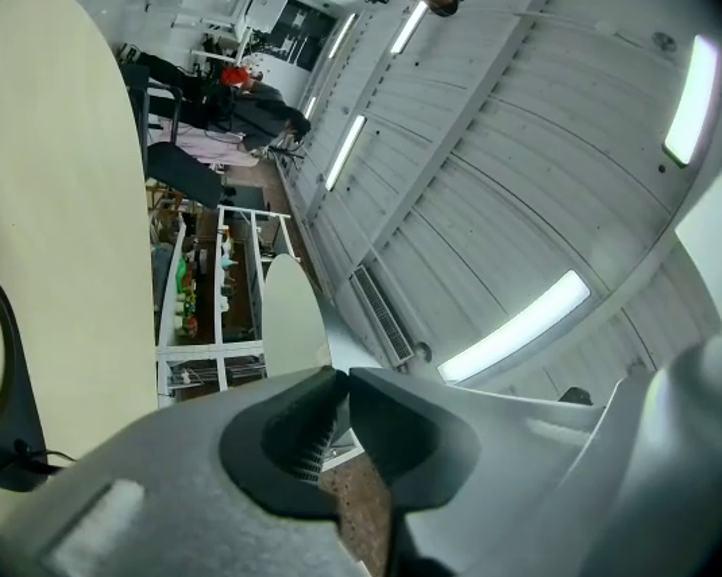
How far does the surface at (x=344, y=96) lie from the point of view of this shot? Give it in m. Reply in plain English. 3.25 metres from the camera.
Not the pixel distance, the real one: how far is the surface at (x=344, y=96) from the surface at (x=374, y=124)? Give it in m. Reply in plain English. Straight line: 1.67 metres.
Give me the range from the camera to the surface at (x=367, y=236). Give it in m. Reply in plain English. That's 2.85 metres.
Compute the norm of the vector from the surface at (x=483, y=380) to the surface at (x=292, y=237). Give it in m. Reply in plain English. It comes to 3.56 metres.
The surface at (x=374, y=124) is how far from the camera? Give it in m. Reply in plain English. It's about 2.67 metres away.
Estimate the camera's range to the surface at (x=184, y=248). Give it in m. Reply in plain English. That's 1.64 metres.
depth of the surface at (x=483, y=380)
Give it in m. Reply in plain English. It's 1.50 metres away.
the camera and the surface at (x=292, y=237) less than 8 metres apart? yes
